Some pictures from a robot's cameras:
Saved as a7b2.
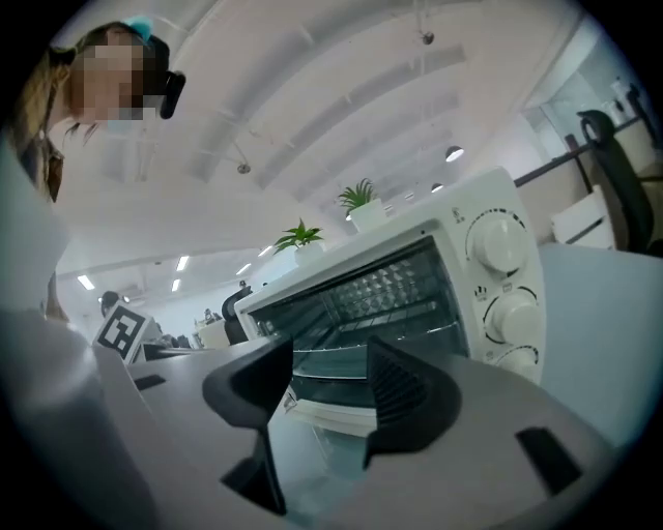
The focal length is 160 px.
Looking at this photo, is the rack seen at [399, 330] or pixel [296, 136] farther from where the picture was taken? Pixel [296, 136]
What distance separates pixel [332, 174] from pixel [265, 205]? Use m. 1.95 metres
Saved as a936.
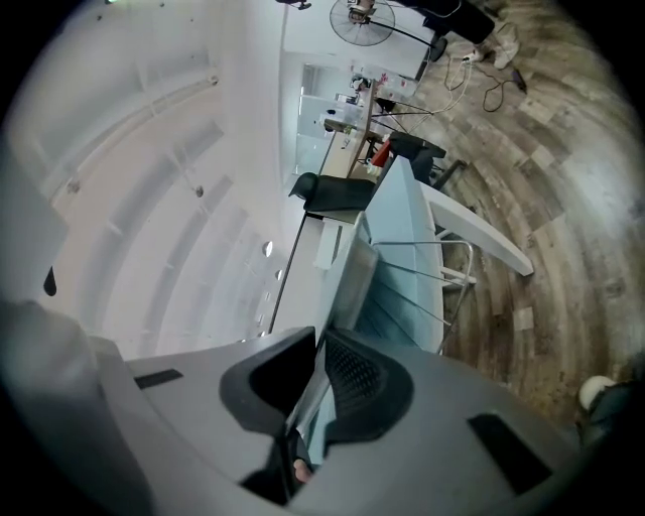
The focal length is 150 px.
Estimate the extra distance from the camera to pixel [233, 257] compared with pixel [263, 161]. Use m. 1.19 metres
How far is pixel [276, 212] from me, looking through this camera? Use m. 4.37 metres
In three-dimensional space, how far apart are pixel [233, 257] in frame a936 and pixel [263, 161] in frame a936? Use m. 2.86 metres
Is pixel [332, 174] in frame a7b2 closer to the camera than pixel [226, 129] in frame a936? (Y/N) N
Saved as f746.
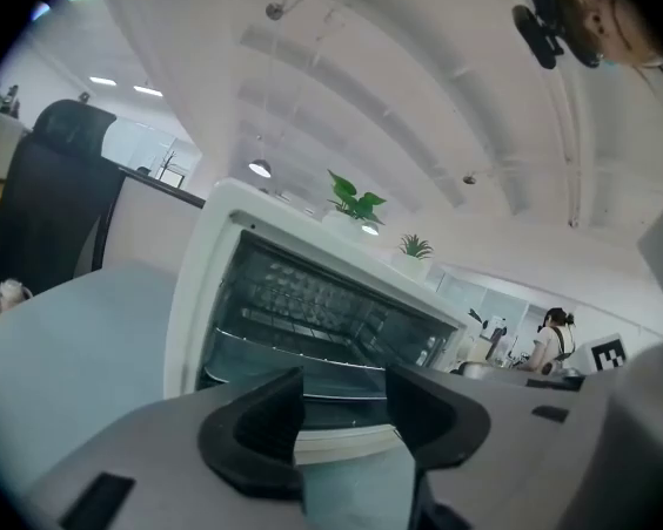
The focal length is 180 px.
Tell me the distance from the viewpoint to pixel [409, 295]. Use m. 0.17 metres
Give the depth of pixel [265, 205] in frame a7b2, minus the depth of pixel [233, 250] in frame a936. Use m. -0.73 metres
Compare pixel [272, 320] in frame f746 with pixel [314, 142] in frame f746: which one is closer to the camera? Pixel [272, 320] in frame f746
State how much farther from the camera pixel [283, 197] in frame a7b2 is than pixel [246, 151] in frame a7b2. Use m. 1.85 metres
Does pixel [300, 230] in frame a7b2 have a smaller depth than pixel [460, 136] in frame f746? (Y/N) Y
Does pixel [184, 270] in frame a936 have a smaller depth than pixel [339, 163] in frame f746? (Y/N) Y
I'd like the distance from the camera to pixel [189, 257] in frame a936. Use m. 2.79 metres
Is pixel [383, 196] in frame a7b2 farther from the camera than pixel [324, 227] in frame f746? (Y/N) Y
